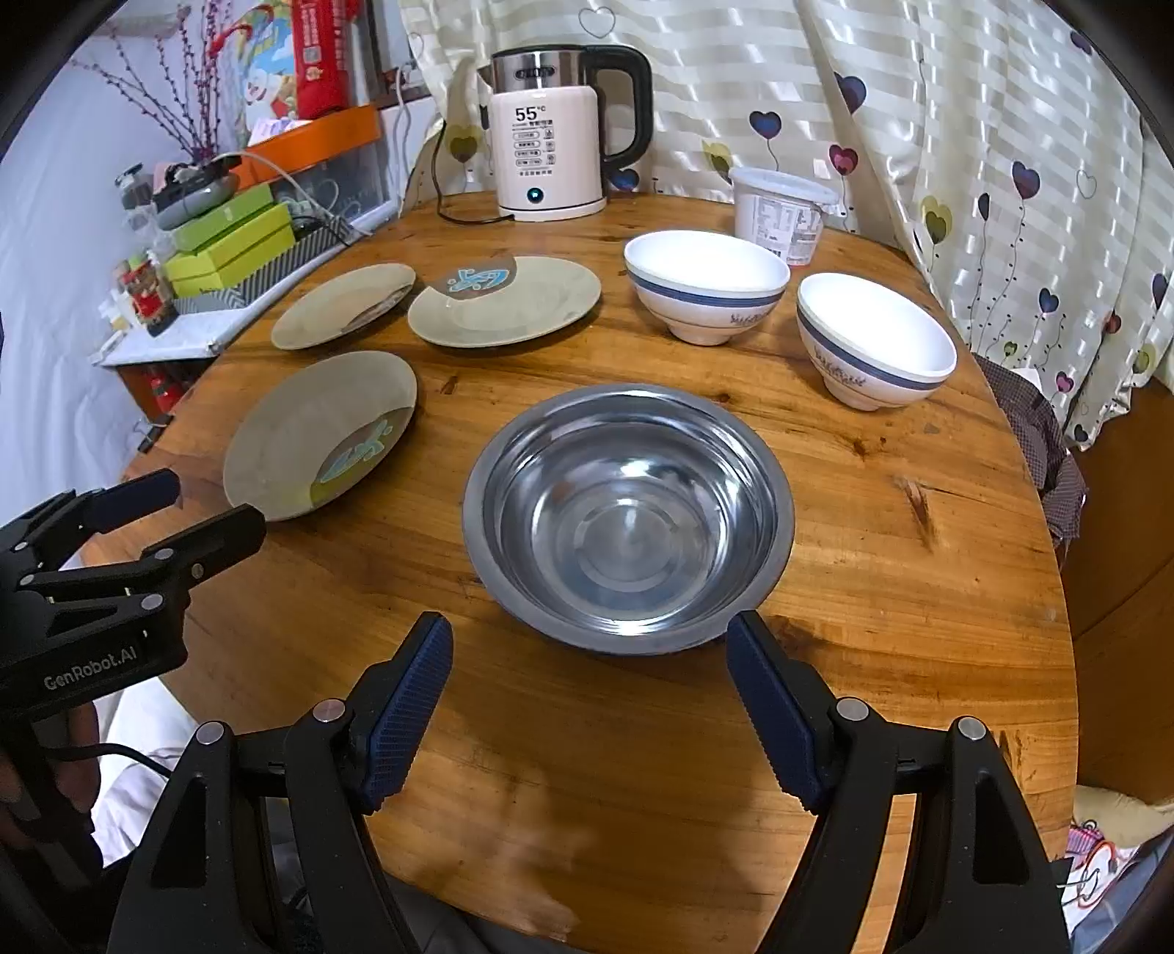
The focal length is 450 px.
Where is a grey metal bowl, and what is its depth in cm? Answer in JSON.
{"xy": [625, 518], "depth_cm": 20.7}
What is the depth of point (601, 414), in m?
0.210
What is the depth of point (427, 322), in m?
0.306
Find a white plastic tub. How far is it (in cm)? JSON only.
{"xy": [780, 210], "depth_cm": 33.6}
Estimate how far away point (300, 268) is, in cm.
49.8
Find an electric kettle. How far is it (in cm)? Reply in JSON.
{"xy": [552, 164], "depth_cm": 42.1}
